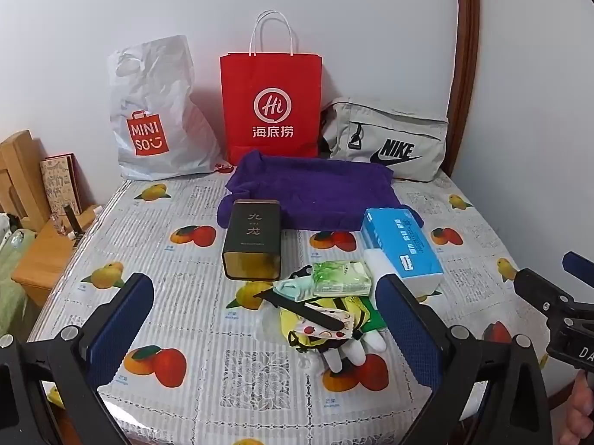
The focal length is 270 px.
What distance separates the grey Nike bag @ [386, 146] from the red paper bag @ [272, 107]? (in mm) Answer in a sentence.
The real-world distance between the grey Nike bag @ [386, 146] and the red paper bag @ [272, 107] is approximately 290 mm.
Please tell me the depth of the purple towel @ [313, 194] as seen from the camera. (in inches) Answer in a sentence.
The camera is separated from the purple towel @ [313, 194] by 22.1 in.
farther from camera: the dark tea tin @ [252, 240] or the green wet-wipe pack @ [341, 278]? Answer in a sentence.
Depth comparison of the dark tea tin @ [252, 240] and the green wet-wipe pack @ [341, 278]: the farther is the dark tea tin.
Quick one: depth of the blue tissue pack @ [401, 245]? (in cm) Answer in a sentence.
From the lens, the blue tissue pack @ [401, 245] is about 35.5 cm away.
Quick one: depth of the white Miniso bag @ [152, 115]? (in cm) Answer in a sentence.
The white Miniso bag @ [152, 115] appears at a camera distance of 48.6 cm.
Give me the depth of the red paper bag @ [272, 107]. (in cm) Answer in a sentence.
The camera sees the red paper bag @ [272, 107] at a depth of 58.2 cm.
